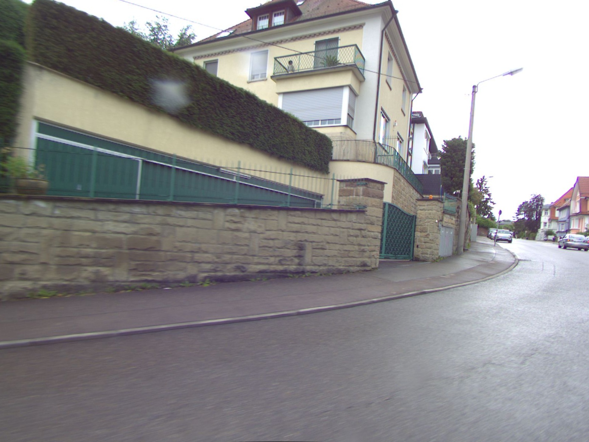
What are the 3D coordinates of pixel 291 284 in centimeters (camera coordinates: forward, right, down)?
(829, -7, 139)

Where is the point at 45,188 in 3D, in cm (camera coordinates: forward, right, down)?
(775, -546, -68)

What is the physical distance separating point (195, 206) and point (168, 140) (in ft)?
10.6

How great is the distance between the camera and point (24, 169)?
6.74 meters

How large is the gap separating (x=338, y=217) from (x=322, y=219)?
682mm

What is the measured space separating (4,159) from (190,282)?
4246 millimetres

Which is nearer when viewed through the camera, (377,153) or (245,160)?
(245,160)

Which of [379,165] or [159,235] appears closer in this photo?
[159,235]

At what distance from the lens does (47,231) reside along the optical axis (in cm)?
660

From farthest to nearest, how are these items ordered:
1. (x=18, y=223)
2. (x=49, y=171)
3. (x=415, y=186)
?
(x=415, y=186) > (x=49, y=171) > (x=18, y=223)

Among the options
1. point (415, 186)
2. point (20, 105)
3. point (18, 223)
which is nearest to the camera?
point (18, 223)

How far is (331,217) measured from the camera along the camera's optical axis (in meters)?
10.6

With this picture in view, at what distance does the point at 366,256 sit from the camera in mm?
11586

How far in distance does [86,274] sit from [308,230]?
17.8 ft

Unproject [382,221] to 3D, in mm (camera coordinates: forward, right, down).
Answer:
(14068, 3358, 5)

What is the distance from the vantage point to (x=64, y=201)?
6.76 meters

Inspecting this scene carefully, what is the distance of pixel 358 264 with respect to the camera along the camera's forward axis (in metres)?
11.4

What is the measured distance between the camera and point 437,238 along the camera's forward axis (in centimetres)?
1554

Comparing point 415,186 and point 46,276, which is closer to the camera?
point 46,276

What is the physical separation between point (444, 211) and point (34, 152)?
14.9 m

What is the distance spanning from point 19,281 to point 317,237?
22.4ft

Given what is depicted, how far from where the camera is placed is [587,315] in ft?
22.5

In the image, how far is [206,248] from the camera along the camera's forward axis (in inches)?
324
